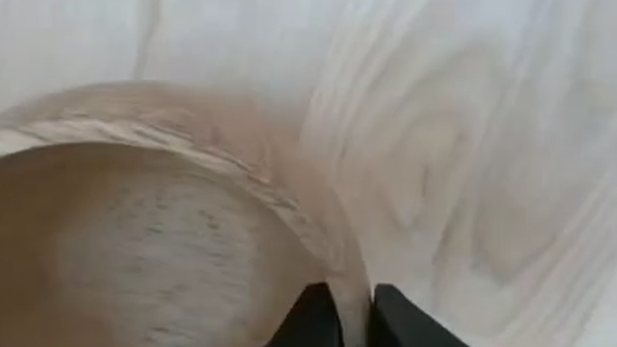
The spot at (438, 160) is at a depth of 0.14 meters.
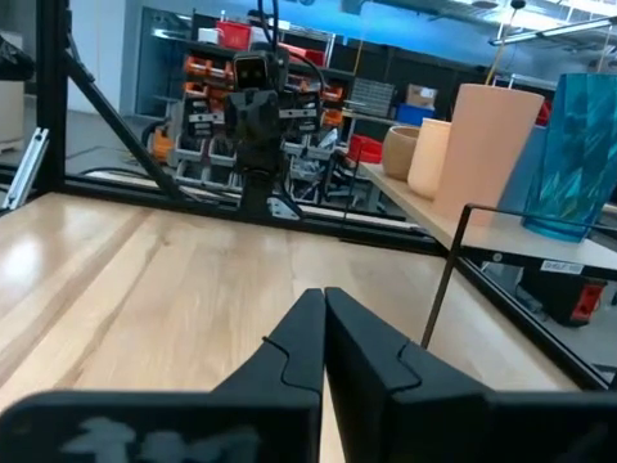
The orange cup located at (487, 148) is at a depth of 0.41 meters.
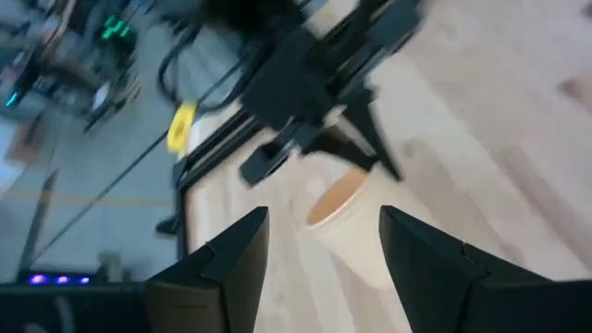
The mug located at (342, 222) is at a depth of 0.21 meters.
